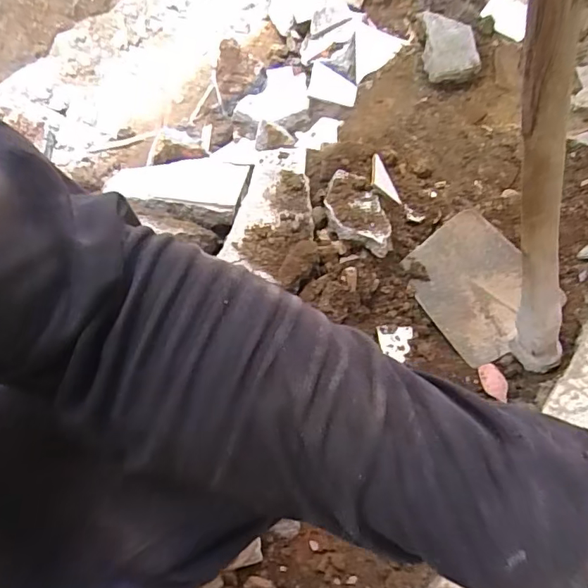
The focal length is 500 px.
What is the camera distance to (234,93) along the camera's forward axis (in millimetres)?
972

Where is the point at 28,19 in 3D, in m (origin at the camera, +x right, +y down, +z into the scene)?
(-0.510, -0.528, 0.966)

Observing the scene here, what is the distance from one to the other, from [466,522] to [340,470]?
0.04 meters

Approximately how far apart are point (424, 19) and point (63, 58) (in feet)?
2.40

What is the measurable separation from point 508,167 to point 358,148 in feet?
0.95

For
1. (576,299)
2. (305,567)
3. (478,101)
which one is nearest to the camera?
(305,567)

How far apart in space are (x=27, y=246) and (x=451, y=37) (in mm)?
995

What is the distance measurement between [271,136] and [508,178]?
42.8 centimetres

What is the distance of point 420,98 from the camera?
0.97 m

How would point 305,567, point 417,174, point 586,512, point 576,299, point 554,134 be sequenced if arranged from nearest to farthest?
point 586,512, point 554,134, point 305,567, point 576,299, point 417,174

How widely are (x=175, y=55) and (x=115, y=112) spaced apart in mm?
181

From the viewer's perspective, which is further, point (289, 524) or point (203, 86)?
point (203, 86)

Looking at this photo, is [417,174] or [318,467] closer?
[318,467]

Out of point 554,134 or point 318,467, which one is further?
point 554,134

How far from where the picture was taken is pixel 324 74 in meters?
0.99

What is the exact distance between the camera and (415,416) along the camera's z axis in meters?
0.18

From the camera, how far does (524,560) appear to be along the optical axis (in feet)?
0.51

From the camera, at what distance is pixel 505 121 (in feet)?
3.22

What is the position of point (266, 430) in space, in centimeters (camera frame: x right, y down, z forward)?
(-1.0, 5.0, 18.5)

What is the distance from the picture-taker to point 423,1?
102.7 cm

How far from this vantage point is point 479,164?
916 mm

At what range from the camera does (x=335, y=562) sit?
63.9cm

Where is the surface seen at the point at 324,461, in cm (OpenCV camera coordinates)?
(1.1, 6.0, 18.0)
